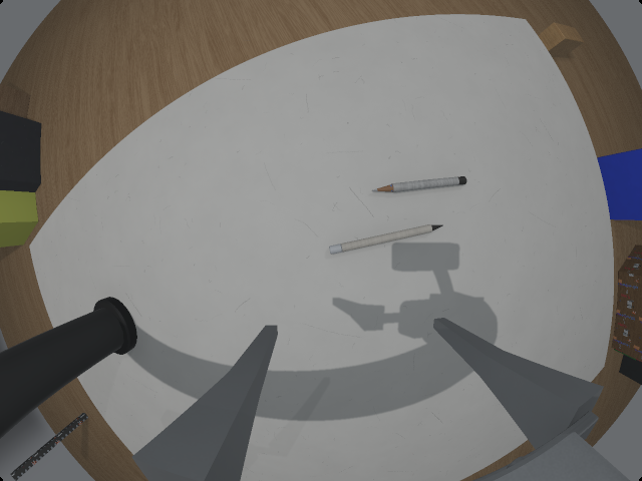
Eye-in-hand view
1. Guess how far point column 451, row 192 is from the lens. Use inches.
~10.1 in
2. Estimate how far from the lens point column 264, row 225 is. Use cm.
~26.4 cm
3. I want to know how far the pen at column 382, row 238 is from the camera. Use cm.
~25.4 cm
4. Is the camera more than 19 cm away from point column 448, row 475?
yes
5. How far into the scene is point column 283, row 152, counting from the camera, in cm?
~25.8 cm
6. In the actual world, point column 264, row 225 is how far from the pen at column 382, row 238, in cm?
~12.7 cm
